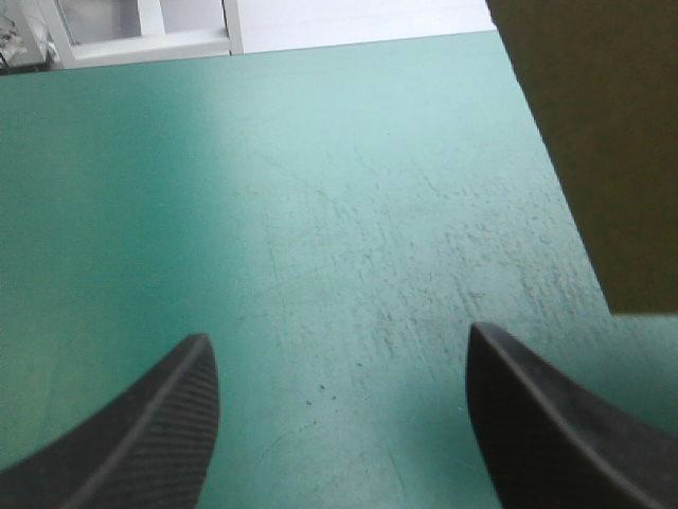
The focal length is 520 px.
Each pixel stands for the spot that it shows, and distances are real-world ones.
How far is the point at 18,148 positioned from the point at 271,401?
0.356 meters

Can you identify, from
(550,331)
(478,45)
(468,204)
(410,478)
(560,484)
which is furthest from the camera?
(478,45)

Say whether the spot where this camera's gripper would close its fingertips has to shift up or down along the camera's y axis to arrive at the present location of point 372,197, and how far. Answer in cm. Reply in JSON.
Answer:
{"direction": "up", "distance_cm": 5.9}

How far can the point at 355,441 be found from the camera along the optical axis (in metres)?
0.321

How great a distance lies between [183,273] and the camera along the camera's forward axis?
40.4 cm

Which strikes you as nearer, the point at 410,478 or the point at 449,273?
the point at 410,478

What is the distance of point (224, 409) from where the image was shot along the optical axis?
0.332 metres

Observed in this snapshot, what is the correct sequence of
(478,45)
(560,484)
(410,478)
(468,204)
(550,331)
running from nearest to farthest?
(560,484) → (410,478) → (550,331) → (468,204) → (478,45)

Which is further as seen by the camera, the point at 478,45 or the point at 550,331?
the point at 478,45

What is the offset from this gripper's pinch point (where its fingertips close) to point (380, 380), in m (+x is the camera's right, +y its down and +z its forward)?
(0.029, 0.069, 0.228)

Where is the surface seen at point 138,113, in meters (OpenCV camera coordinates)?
(-0.202, -0.118, 0.542)

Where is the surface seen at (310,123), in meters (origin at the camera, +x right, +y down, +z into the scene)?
(-0.025, -0.108, 0.539)

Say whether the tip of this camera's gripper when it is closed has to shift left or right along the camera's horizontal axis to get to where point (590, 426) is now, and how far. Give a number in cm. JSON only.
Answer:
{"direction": "right", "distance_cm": 3.5}

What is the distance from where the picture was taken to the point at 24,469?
6.9cm

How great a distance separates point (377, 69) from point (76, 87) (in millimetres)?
333

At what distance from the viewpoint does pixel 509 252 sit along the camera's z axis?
427mm

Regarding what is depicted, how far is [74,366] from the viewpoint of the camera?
1.147 ft

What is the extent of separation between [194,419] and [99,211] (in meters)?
0.388

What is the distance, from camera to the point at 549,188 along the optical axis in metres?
0.482

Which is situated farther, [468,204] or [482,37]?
[482,37]

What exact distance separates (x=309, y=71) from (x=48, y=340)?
0.394 m

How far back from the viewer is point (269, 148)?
50.9 cm

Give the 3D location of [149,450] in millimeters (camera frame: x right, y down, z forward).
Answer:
(-28, 34, 81)

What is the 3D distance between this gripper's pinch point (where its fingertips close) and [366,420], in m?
0.229

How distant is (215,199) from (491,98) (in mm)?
324

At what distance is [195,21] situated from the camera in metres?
2.071

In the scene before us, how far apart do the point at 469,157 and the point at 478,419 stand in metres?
0.423
